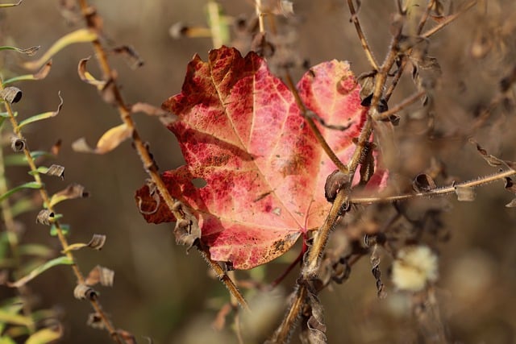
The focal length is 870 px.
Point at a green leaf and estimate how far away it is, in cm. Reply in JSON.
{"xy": [41, 270], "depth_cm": 32.9}
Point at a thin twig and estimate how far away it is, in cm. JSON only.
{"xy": [436, 191], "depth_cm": 29.9}
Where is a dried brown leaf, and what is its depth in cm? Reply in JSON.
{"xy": [105, 140], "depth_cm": 26.7}
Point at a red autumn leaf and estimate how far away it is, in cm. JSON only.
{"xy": [255, 153], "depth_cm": 32.0}
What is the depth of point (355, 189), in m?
0.301
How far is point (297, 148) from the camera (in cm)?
32.3
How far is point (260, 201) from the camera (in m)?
0.319
